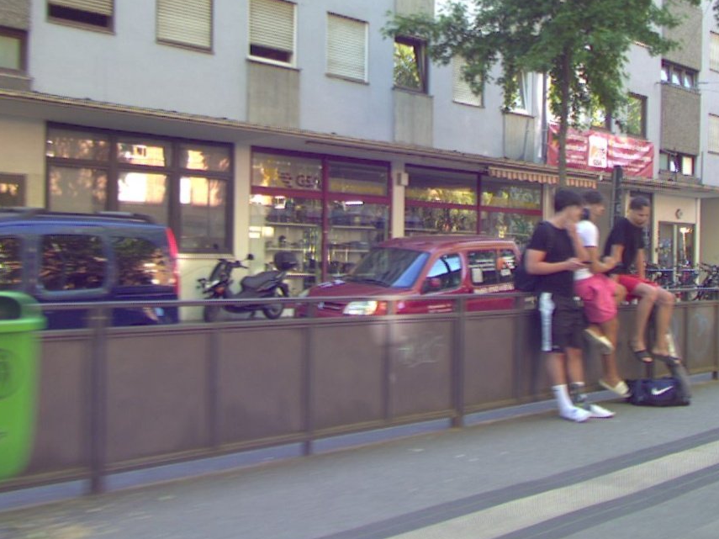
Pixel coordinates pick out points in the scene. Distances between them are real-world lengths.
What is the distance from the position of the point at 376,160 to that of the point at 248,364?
1382 centimetres

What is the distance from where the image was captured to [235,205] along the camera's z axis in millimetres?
15885

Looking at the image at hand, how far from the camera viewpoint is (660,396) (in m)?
7.12

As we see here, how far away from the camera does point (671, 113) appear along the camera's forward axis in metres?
26.9

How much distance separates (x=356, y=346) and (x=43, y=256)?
167 inches

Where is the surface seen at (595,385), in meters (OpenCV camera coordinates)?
(2.02, 0.96, 7.31)

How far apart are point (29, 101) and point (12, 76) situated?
4.21 feet

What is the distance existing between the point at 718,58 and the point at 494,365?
26610 millimetres

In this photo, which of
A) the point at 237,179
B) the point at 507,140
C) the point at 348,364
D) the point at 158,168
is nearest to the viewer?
the point at 348,364

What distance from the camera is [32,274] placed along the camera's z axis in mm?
8151

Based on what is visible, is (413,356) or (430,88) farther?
(430,88)

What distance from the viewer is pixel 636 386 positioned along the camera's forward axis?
7388mm

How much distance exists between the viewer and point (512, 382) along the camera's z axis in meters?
6.60

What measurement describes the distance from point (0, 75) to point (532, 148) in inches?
542

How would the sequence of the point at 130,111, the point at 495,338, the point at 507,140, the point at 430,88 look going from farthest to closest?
the point at 507,140 > the point at 430,88 > the point at 130,111 > the point at 495,338

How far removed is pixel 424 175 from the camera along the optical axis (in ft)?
73.1

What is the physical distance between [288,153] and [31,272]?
8.59 meters

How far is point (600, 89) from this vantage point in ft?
55.0

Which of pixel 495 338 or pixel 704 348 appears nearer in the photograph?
pixel 495 338

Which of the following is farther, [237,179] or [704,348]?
[237,179]

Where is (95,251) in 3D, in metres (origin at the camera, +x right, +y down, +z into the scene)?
(-2.78, -0.18, 8.65)

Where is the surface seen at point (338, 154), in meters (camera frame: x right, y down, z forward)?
(-0.47, -2.34, 17.61)

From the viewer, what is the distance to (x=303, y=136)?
15373 millimetres
